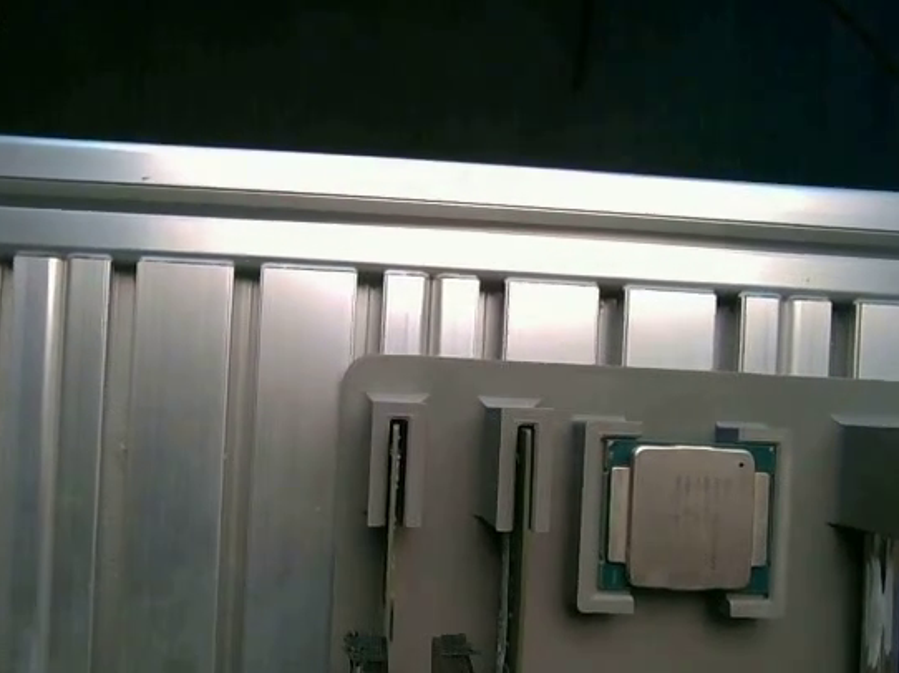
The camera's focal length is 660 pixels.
What's the minimum gripper opening that fits around the square silver processor chip, in m? No need to be exact. Leave out the unit. 0.04
